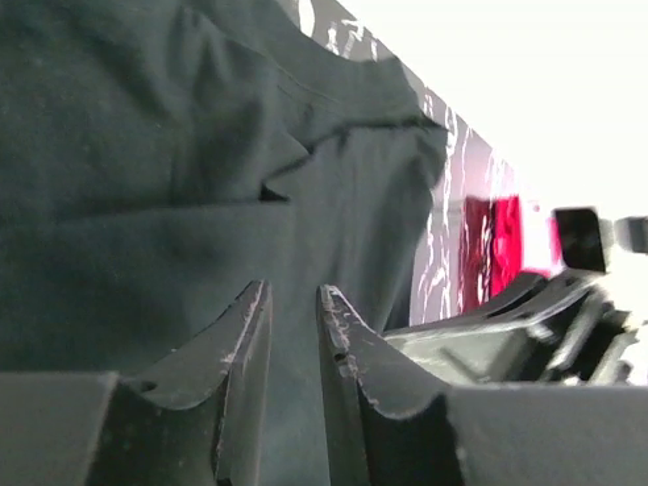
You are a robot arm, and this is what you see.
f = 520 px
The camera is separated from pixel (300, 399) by 0.209 meters.
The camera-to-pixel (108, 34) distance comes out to 0.138 meters.
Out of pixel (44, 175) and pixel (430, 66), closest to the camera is pixel (44, 175).
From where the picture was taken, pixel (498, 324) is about 0.265 meters away.
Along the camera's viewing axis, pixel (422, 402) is 0.071 meters out.
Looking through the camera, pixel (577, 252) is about 0.316 meters away.
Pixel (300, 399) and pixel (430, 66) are 0.224 meters apart.
